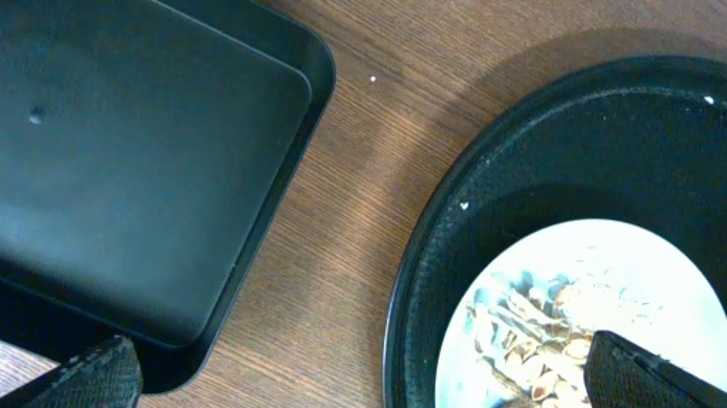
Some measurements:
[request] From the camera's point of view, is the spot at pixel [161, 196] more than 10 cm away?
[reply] Yes
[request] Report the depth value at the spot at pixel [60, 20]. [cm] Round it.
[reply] About 24 cm
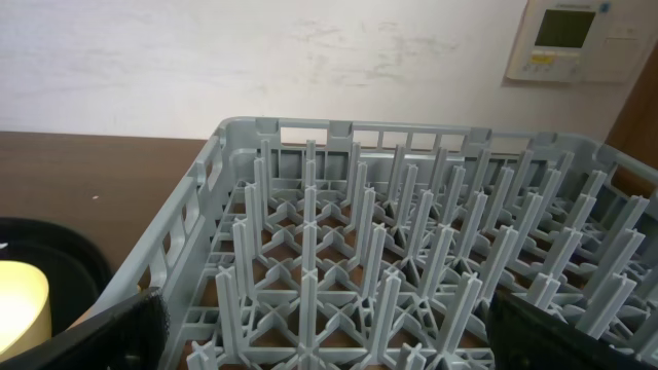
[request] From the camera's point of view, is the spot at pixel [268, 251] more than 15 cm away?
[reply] Yes
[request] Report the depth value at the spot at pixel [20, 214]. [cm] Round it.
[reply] About 40 cm
